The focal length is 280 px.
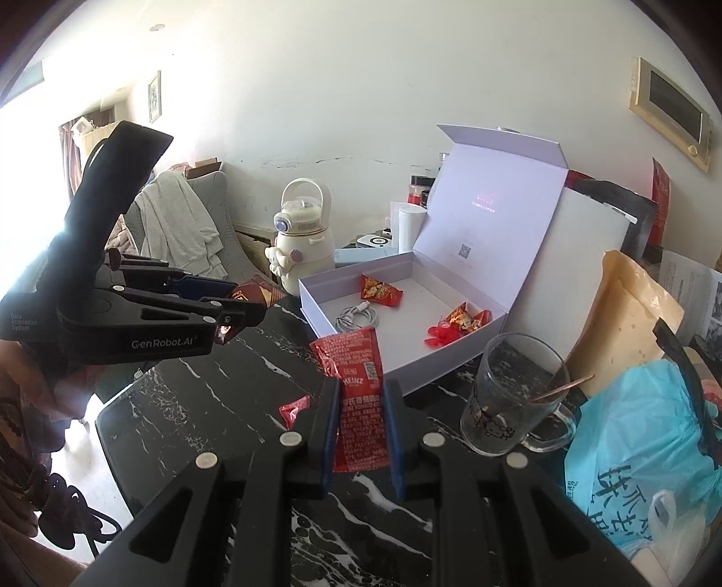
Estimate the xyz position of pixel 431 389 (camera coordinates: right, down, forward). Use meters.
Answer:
(0.087, 0.093, 0.319)

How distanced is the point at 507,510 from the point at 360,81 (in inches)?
31.73

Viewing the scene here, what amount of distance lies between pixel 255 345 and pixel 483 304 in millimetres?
337

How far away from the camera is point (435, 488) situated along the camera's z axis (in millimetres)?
63

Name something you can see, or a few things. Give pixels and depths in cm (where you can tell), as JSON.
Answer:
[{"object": "box", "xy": [451, 357], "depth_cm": 32.1}, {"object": "spoon", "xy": [562, 388], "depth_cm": 18.2}, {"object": "blue plastic bag", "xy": [645, 452]}, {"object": "red Heinz ketchup sachet", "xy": [359, 393], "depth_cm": 12.1}, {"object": "small red packet", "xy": [293, 409]}]

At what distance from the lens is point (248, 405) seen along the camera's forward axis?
297 millimetres

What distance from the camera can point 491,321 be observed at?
1.085 ft

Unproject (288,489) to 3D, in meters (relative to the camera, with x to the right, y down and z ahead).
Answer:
(-0.019, 0.047, 0.061)

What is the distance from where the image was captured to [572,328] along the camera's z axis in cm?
28.7

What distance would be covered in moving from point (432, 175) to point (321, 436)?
0.64 metres

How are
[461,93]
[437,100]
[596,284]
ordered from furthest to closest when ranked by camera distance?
[437,100]
[461,93]
[596,284]

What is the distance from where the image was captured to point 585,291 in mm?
265

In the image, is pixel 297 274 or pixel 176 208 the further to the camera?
pixel 176 208

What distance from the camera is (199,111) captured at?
3.016 feet

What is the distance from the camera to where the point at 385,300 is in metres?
0.45

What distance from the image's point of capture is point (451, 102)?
45.6cm

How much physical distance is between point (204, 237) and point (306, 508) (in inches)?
37.45

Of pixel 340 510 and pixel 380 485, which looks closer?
pixel 340 510
